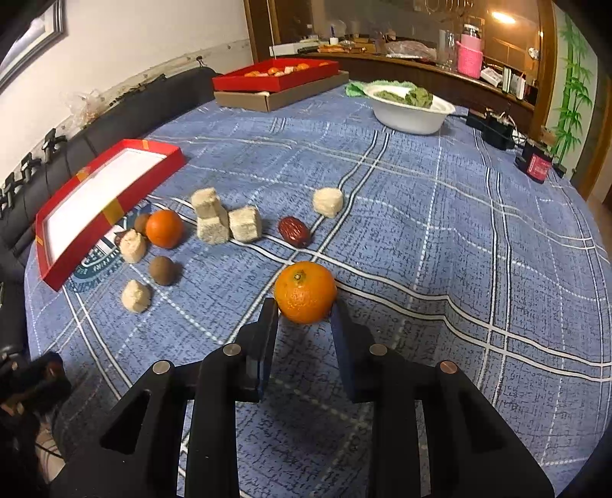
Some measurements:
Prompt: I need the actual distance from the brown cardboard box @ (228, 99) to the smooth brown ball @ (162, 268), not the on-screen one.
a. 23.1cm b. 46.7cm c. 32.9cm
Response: b

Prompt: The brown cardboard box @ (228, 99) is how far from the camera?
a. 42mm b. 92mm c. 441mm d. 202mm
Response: c

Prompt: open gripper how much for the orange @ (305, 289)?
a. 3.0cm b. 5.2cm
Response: a

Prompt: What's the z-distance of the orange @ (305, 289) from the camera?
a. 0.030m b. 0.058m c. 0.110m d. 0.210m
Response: c

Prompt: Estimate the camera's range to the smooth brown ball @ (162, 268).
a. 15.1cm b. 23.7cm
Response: a

